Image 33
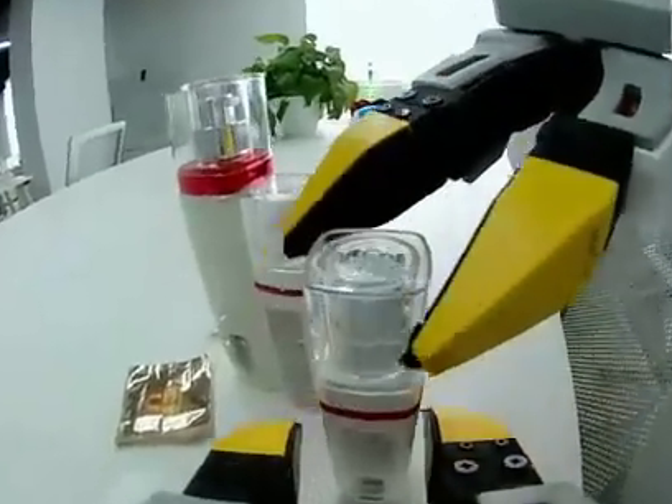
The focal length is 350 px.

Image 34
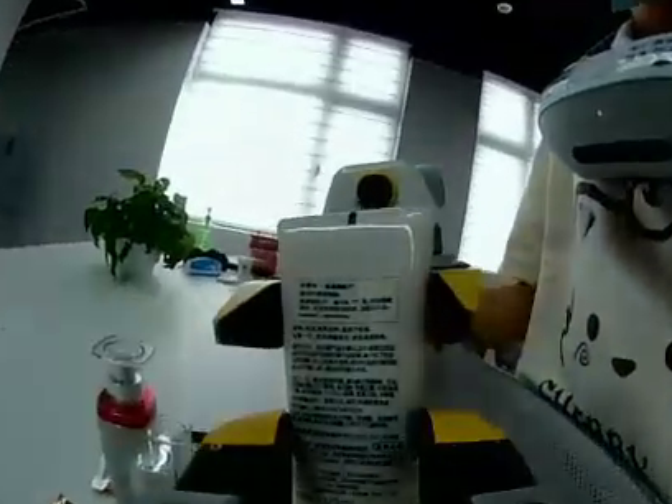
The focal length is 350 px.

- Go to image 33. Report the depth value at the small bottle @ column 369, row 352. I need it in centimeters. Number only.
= 8.0
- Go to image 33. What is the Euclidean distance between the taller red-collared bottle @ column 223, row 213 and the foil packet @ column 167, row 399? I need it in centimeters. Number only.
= 12.8
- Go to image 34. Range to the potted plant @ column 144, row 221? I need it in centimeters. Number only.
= 91.8
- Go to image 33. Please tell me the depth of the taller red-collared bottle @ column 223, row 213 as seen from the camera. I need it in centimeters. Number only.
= 14.0
